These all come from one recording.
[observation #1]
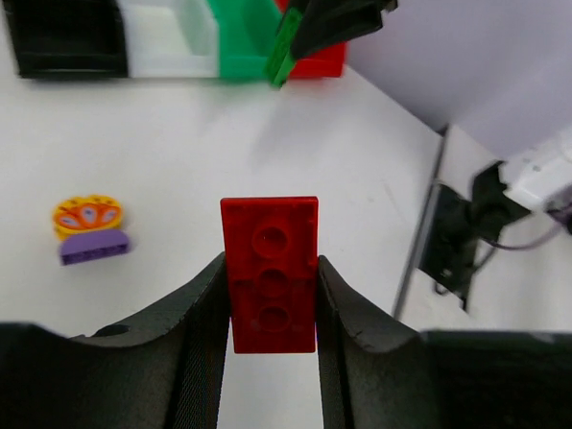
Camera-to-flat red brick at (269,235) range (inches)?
~4.9 inches.
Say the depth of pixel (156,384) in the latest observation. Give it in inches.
~2.5 inches.
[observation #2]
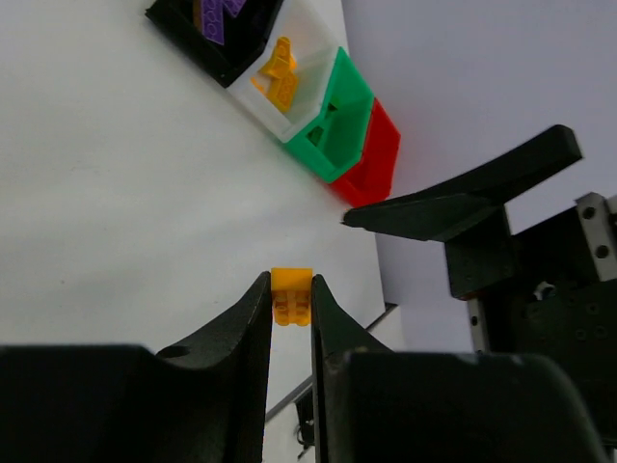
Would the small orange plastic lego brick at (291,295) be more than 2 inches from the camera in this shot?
Yes.
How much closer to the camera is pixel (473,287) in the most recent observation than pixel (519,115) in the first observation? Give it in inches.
19.8 inches.
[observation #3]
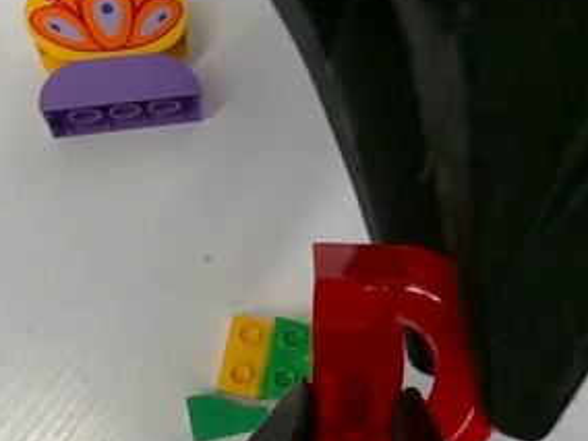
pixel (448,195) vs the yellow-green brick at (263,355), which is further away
The yellow-green brick at (263,355).
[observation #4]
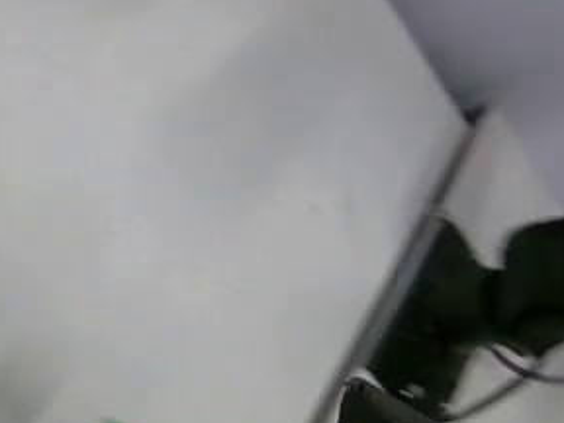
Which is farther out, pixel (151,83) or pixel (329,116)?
Pixel (329,116).
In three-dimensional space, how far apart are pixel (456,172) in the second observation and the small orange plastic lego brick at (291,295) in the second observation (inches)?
~26.6 inches.
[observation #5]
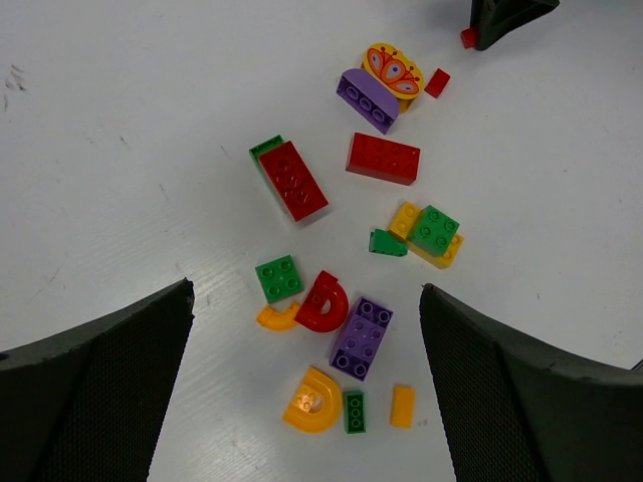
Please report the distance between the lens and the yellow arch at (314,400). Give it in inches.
~12.8 inches.
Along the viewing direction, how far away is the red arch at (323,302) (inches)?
~13.1 inches.
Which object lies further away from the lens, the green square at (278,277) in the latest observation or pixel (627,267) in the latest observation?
Pixel (627,267) in the latest observation.
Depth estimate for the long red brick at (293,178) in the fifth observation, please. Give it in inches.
~13.0 inches.
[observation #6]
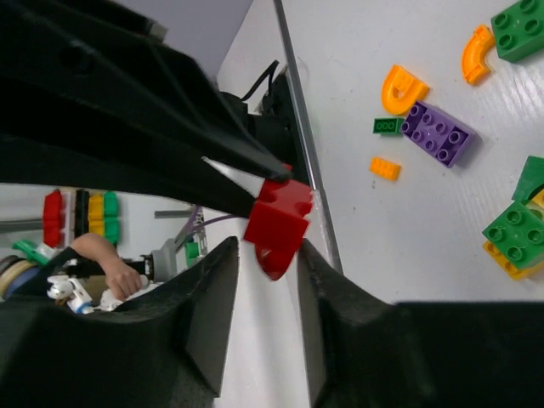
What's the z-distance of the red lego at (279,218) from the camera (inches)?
~4.5 inches.
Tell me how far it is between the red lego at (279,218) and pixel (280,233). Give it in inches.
~0.2 inches.
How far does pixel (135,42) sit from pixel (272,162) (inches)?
~2.8 inches.
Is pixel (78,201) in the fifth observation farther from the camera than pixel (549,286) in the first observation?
No.
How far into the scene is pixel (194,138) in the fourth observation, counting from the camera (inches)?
~21.0 inches.
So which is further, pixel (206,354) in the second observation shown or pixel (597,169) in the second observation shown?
Pixel (597,169) in the second observation shown.
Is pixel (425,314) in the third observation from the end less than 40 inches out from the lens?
Yes.
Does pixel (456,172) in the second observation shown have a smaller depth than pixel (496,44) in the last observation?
No.
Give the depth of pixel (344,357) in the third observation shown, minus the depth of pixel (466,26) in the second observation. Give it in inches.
-20.2 inches.
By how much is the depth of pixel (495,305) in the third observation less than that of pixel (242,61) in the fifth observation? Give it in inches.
9.7 inches.
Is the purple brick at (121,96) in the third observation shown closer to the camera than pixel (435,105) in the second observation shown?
Yes.
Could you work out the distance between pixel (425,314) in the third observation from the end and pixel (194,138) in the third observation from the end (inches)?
~9.7 inches.
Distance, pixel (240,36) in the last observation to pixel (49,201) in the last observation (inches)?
~77.9 inches.
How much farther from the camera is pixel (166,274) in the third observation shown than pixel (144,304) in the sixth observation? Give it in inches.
11.0 inches.
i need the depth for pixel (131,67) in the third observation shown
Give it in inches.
~13.5 inches.
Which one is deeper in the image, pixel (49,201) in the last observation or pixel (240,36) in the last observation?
Pixel (49,201) in the last observation.
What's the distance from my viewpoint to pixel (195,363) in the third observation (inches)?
~13.6 inches.
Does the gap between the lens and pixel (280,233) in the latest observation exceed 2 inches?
Yes.
